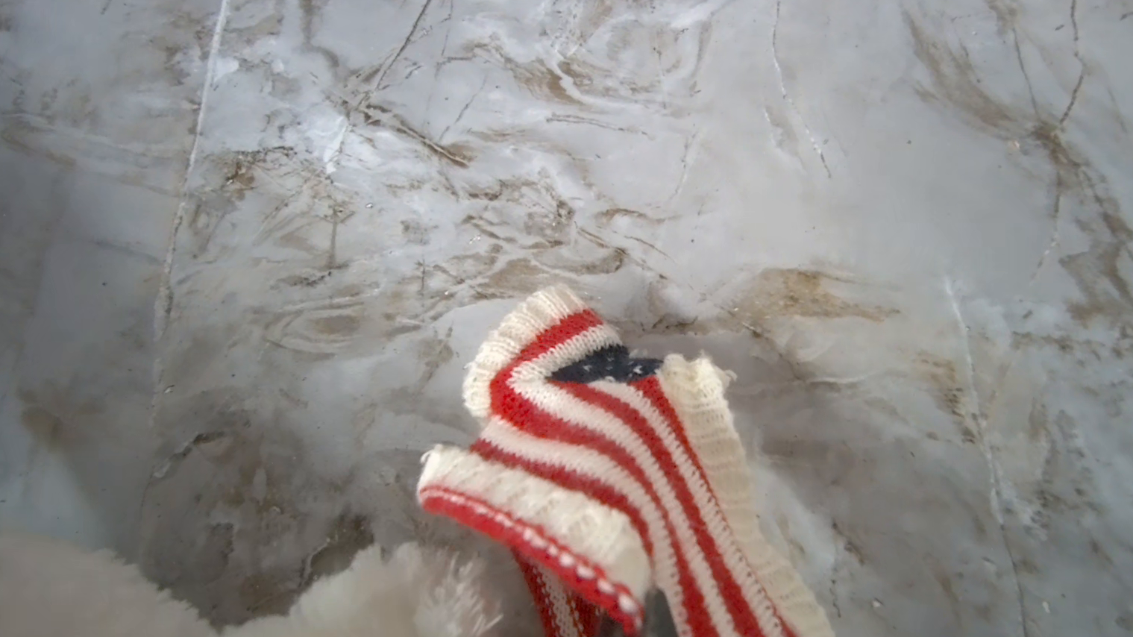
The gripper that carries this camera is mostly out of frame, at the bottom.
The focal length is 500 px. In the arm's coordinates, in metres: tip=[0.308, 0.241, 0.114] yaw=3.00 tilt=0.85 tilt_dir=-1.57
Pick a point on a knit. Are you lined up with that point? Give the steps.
Knit: pixel (600, 474)
Where the gripper would land if lowered straight down: (673, 578)
Error right in the image ≈ -0.009 m
Error up in the image ≈ 0.026 m
Image right, in the arm's axes = (cos(yaw), sin(yaw)) = (cos(3.00), sin(3.00)) = (-0.990, 0.141)
Image up, in the arm's axes = (-sin(yaw), cos(yaw)) = (-0.141, -0.990)
Move = error right · image right + error up · image up = -0.009 · (-0.990, 0.141) + 0.026 · (-0.141, -0.990) = (0.005, -0.027) m
Goal = tip + move = (0.308, 0.241) + (0.005, -0.027) = (0.313, 0.214) m
Length of the move = √(0.005² + (-0.027)²) = 0.027 m
Lined up (within 0.02 m)? 0.027 ≥ 0.02, so no
